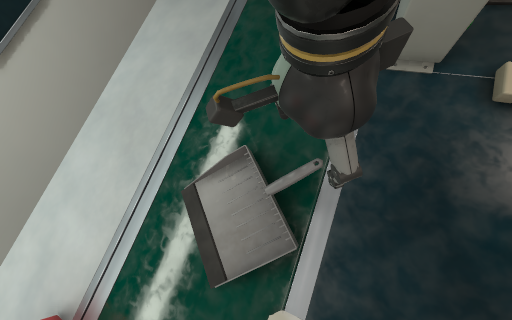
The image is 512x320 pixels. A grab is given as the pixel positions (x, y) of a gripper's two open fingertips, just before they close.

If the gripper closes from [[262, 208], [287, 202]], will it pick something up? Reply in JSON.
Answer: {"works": true}

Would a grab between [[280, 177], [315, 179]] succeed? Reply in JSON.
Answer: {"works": false, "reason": "slips"}

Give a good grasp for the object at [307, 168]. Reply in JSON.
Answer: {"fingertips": [[270, 213], [287, 210]]}

